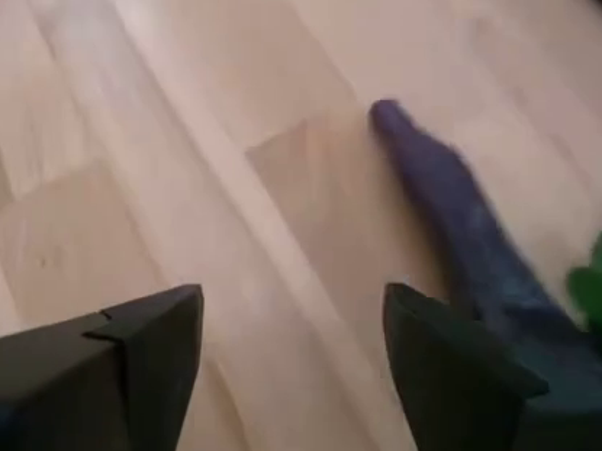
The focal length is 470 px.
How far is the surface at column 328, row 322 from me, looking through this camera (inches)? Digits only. 5.8
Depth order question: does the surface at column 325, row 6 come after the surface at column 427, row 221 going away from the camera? yep
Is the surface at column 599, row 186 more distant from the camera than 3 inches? yep
